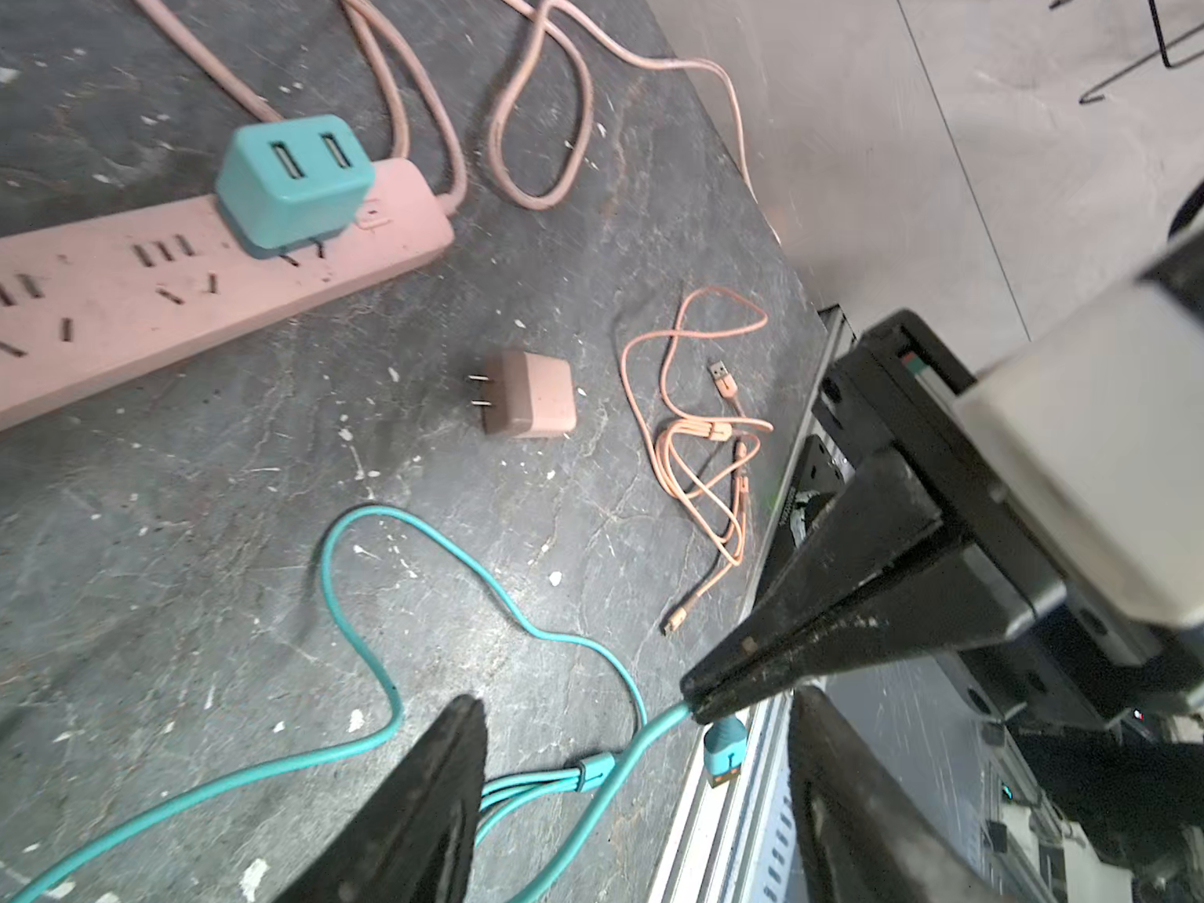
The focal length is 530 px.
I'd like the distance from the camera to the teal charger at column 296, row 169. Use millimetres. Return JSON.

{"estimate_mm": 179}

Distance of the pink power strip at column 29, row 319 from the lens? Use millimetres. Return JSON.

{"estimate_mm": 158}

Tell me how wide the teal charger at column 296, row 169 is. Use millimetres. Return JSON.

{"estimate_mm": 54}

